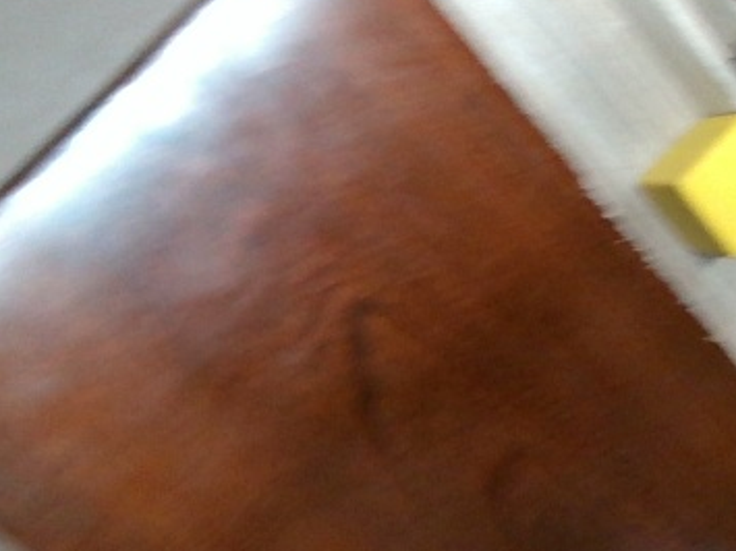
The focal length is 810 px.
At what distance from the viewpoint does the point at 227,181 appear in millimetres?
299

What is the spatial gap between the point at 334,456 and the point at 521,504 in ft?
0.265

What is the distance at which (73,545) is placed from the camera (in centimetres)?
31.3

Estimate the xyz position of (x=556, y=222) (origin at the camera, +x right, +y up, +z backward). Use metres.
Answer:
(0.074, 0.021, -0.309)

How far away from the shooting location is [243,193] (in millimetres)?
300

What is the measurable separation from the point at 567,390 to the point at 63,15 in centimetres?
35.6

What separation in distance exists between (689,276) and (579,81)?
0.116m

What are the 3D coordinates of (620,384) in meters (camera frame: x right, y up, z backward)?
(0.105, -0.045, -0.320)

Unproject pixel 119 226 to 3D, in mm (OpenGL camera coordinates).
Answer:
(-87, 16, -299)

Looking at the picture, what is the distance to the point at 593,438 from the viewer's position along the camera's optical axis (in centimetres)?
32.3

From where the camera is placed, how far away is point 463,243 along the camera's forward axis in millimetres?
308

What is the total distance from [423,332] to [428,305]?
0.011 meters

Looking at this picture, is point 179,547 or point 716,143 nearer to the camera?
point 179,547

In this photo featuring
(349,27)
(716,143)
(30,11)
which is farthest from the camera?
(30,11)

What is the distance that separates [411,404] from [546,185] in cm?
10.0

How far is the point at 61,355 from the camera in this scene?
303 millimetres

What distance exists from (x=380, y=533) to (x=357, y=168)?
0.145 metres

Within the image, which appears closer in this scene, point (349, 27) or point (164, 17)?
point (349, 27)

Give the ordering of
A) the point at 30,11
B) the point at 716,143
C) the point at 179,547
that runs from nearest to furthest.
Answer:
the point at 179,547
the point at 716,143
the point at 30,11

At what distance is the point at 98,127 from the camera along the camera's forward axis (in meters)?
0.294

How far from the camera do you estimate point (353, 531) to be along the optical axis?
1.052 ft

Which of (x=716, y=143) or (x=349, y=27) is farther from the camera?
(x=716, y=143)

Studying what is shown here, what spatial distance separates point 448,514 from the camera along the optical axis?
32.3cm
